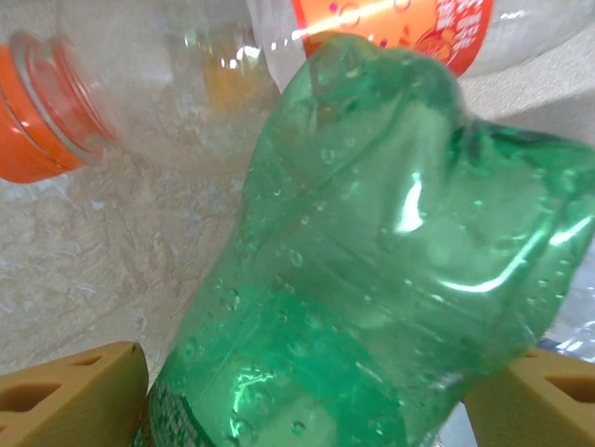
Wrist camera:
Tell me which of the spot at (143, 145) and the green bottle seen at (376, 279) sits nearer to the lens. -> the green bottle seen at (376, 279)
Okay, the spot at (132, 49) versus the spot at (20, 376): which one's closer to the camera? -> the spot at (20, 376)
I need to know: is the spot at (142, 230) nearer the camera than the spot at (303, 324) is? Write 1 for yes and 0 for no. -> 0
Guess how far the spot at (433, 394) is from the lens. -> approximately 62mm
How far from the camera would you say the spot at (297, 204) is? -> approximately 66mm
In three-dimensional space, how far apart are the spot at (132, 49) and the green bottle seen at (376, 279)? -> approximately 108mm
